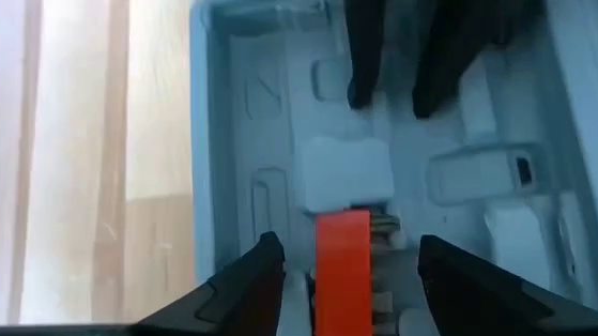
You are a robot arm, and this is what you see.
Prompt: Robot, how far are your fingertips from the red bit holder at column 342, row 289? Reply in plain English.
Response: About 1.2 cm from the red bit holder at column 342, row 289.

